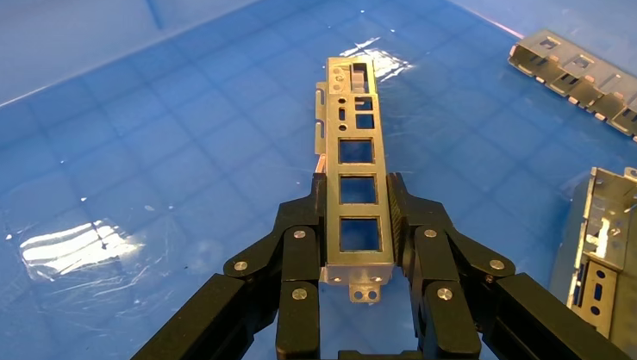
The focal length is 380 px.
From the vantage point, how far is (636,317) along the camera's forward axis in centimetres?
13.3

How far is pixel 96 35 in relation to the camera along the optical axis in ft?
0.816

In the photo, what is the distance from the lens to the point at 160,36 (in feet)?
0.895

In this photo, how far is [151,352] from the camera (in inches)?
3.13

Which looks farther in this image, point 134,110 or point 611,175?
point 134,110

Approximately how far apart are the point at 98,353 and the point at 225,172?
0.100m

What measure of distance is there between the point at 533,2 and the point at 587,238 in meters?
0.171

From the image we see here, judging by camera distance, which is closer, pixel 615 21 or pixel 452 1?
pixel 615 21

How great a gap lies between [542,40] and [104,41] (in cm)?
28.6

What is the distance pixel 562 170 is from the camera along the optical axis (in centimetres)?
19.9

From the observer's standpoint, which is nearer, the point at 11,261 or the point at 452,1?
the point at 11,261

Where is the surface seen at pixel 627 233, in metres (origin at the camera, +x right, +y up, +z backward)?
(0.139, -0.024, -0.161)

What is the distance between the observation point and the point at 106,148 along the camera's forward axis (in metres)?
0.220

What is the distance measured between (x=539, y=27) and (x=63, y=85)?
321mm

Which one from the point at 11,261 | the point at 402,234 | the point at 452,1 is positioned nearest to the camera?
the point at 402,234

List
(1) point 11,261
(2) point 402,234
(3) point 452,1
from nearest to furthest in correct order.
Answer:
(2) point 402,234 < (1) point 11,261 < (3) point 452,1

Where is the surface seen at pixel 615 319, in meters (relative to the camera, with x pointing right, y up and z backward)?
(0.118, -0.056, -0.142)

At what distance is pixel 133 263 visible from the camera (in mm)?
180

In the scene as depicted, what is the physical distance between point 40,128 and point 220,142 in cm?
11.0

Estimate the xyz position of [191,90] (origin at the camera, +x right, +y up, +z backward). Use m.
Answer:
(-0.081, 0.057, -0.244)

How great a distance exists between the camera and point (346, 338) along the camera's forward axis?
15.7 centimetres

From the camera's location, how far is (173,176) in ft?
0.681

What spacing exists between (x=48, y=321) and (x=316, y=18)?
0.809 feet
